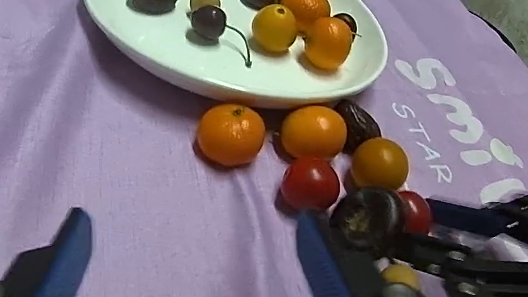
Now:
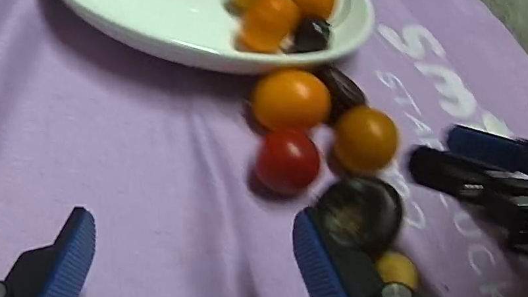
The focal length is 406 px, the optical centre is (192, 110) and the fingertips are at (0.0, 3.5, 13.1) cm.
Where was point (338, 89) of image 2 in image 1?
[355, 122]
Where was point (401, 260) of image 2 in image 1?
[405, 265]
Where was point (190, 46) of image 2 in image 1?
[224, 84]
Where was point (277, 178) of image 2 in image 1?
[301, 200]
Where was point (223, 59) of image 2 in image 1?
[253, 96]
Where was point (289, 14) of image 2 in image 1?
[311, 54]
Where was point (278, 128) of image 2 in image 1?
[302, 156]
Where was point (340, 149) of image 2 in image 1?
[355, 173]
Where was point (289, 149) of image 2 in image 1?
[312, 175]
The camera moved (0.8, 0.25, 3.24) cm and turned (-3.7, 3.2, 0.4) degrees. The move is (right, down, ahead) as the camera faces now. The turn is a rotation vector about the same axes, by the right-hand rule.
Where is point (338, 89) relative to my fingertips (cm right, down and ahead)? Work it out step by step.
Match in image 1: (355, 122)
Lens distortion: too large to triangulate
Depth ≈ 21.7 cm
Right of the camera ≈ 8.2 cm
Down from the camera ≈ -1.2 cm
From the fingertips = (right, down, depth) - fingertips = (8.2, -1.2, 21.7) - (0.0, 3.5, 13.1) = (8.2, -4.7, 8.6) cm
Would the fingertips close on that exact spot? no
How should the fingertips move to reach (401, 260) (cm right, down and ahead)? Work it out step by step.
Match in image 1: (405, 265)
Lens distortion: too large to triangulate
Depth ≈ 15.3 cm
Right of the camera ≈ 9.2 cm
Down from the camera ≈ 6.6 cm
From the fingertips = (right, down, depth) - fingertips = (9.2, 6.6, 15.3) - (0.0, 3.5, 13.1) = (9.2, 3.1, 2.2) cm
Would the fingertips close on that exact spot? no
